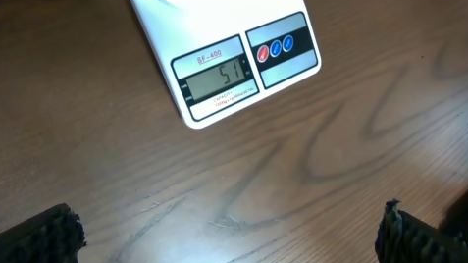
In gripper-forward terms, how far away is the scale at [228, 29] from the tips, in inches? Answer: 8.2 inches.
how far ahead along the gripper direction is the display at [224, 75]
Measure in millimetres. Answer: 192 millimetres.
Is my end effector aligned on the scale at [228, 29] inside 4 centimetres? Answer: Yes.
